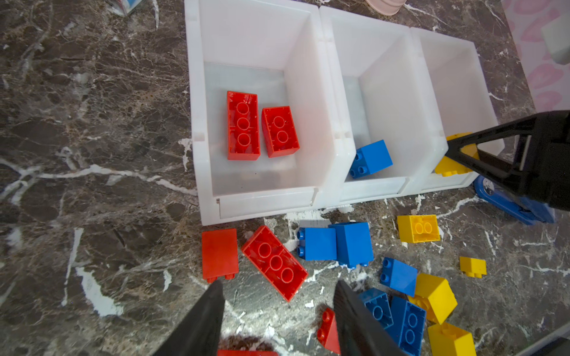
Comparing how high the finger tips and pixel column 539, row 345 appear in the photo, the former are higher.
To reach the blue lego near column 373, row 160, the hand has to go right.
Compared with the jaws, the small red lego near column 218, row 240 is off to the left.
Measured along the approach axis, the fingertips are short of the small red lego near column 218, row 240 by 8.2 centimetres.
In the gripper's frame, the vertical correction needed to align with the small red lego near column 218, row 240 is 4.5 centimetres down.
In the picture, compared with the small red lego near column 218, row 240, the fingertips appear lower.
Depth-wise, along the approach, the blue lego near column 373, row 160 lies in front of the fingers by 15.8 centimetres.
